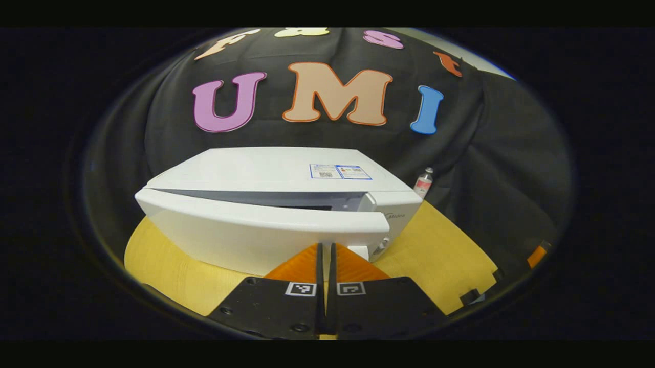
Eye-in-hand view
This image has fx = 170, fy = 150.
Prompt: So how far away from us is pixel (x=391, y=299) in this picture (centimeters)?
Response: About 5.7 cm.

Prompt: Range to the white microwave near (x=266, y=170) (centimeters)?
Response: The camera is 20.6 cm from the white microwave near (x=266, y=170).

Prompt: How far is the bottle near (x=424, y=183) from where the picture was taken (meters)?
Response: 0.538 m from the camera.

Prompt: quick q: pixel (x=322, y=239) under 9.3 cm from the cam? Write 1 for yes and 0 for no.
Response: 0

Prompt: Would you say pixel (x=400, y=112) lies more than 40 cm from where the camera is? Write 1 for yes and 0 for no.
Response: 1

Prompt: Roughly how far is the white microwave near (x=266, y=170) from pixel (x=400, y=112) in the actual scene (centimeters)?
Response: Looks like 55.3 cm.

